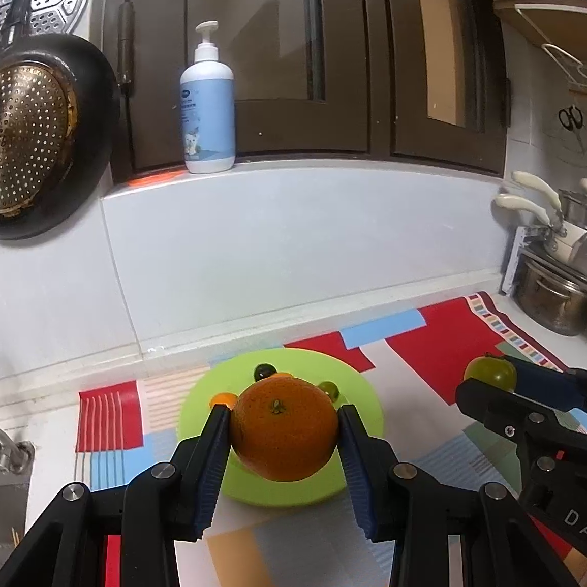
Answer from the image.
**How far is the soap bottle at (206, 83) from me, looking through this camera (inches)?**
9.3 in.

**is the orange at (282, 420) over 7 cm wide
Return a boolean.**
False

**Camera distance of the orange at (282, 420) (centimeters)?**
9.7 cm.

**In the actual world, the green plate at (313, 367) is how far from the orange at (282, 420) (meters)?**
0.294 m.

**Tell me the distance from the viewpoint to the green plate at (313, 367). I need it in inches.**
15.3 in.

